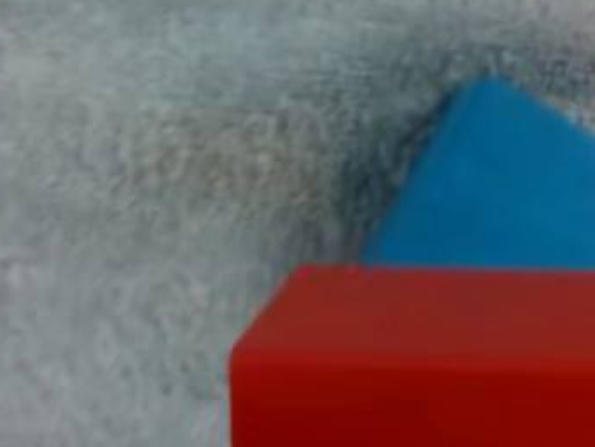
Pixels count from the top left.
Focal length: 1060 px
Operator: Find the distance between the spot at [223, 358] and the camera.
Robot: 0.226 metres
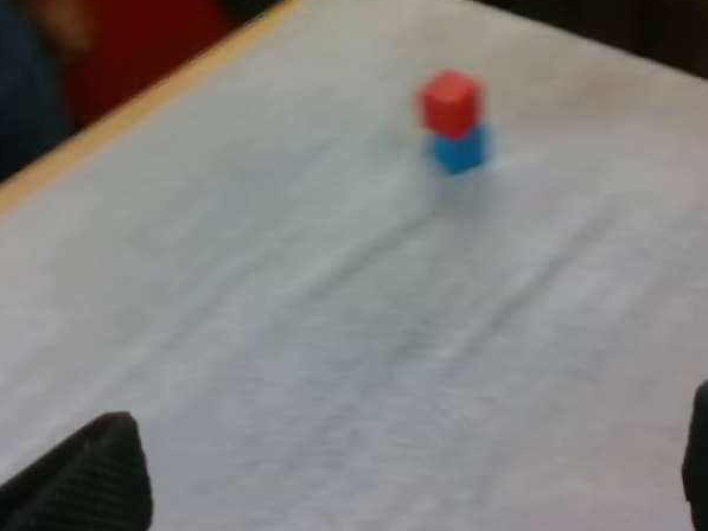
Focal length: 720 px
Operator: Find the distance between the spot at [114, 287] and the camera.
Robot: 0.585 metres
